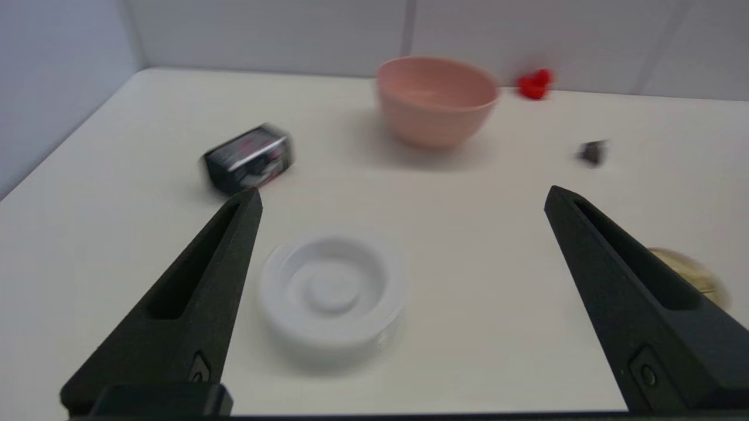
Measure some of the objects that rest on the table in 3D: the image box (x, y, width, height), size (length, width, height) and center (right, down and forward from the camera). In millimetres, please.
1. white round plastic lid: [259, 232, 146, 121], [97, 94, 33], [-31, 64, 277] mm

